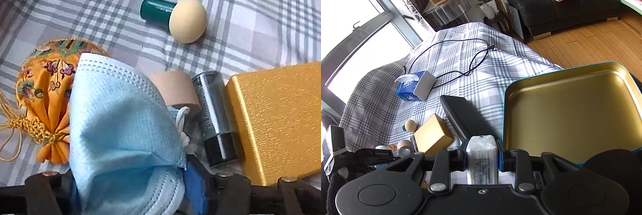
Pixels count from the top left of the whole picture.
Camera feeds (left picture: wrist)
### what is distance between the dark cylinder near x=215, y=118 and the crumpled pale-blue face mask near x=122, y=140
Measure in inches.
Roughly 4.2 in.

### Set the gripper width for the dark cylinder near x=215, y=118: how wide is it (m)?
About 0.024 m.

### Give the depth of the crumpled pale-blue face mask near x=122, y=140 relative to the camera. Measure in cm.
About 12.0 cm.

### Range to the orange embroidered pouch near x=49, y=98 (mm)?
About 197 mm.

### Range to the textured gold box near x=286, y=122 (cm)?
Around 19.3 cm.

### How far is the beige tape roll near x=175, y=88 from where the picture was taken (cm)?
19.3 cm.

